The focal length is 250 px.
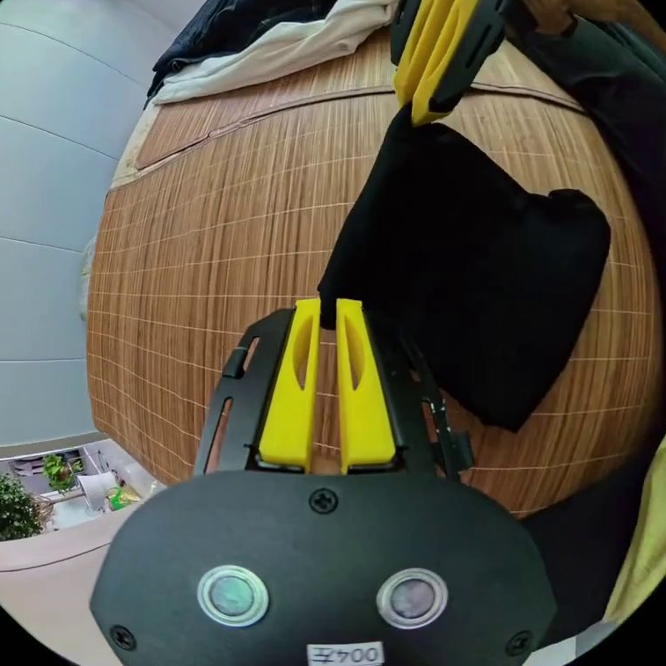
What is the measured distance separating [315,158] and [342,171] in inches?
2.37

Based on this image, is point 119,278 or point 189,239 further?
point 119,278

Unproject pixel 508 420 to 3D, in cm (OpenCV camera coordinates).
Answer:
(21.2, 11.0, 25.1)

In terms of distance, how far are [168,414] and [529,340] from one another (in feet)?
2.22

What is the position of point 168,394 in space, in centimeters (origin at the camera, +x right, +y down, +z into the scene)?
(-37.0, 14.8, 48.5)

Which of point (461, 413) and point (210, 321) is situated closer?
point (461, 413)

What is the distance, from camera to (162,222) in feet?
1.61

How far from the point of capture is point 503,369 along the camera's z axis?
246 millimetres

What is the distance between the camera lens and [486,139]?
9.86 inches

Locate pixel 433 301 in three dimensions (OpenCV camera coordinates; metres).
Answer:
(0.116, -0.035, 0.272)

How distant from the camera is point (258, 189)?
1.256 feet

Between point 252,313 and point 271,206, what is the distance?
0.18 meters

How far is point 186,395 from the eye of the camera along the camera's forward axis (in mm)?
458

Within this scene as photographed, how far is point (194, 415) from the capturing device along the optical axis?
0.45m

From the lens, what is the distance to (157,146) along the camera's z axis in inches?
20.58

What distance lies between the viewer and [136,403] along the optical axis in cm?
54.1

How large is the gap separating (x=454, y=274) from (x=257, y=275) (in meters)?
0.29

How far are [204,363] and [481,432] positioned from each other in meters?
0.47

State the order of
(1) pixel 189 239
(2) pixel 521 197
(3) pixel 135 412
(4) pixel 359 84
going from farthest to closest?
(3) pixel 135 412
(1) pixel 189 239
(4) pixel 359 84
(2) pixel 521 197

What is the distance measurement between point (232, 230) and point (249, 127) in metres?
0.25

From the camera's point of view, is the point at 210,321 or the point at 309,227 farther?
the point at 210,321

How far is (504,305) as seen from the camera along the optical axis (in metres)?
0.24

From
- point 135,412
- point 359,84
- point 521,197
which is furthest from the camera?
point 135,412
